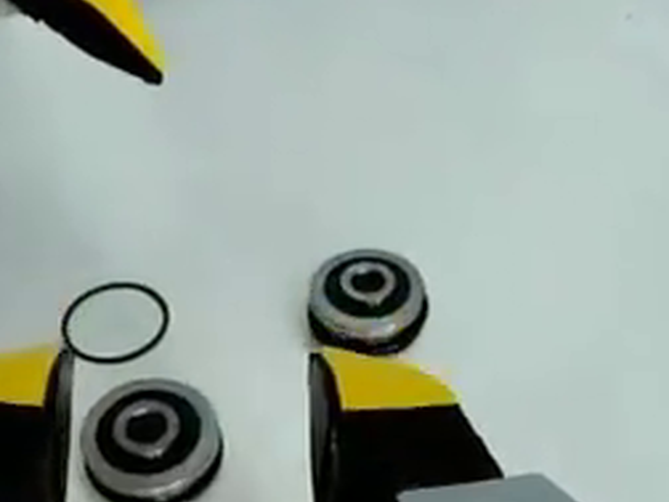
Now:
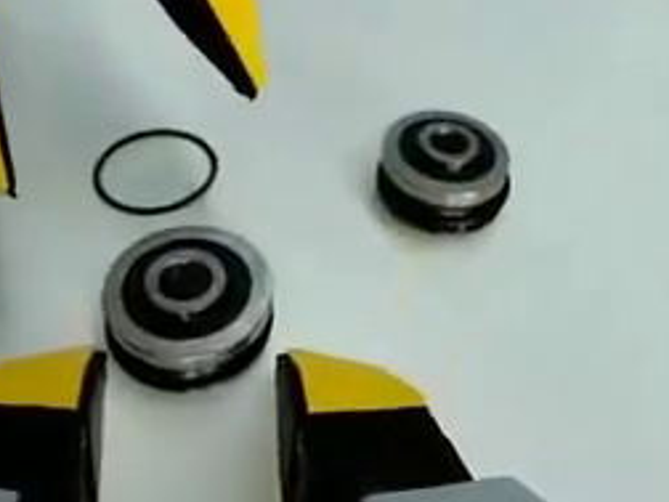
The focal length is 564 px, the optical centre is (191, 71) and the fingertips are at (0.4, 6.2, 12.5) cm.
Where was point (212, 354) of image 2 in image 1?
[173, 484]
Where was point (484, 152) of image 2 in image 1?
[400, 285]
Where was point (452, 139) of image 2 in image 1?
[371, 278]
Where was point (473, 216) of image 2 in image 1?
[395, 342]
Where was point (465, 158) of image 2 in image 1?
[383, 294]
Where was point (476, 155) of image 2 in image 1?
[393, 289]
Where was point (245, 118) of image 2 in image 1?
[188, 261]
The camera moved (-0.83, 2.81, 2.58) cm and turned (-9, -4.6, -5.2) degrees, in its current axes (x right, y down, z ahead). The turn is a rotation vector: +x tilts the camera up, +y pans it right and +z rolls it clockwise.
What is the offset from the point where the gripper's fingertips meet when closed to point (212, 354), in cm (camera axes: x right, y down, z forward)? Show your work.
Match in image 1: (173, 484)
Lens distortion: too large to triangulate
Depth ~ 11.4 cm
Right of the camera ~ 0.4 cm
Down from the camera ~ 6.3 cm
From the fingertips = (right, down, depth) - fingertips = (0.4, 6.3, 11.4) - (0.4, 6.2, 12.5) = (0.0, 0.1, -1.1) cm
Would the fingertips close on that exact spot? yes
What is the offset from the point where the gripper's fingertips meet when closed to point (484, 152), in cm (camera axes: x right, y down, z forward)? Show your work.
Match in image 1: (400, 285)
Lens distortion: too large to triangulate
Depth ~ 15.6 cm
Right of the camera ~ 9.0 cm
Down from the camera ~ 2.5 cm
From the fingertips = (right, down, depth) - fingertips = (9.0, 2.5, 15.6) - (0.4, 6.2, 12.5) = (8.6, -3.7, 3.1) cm
Would the fingertips close on that exact spot? no
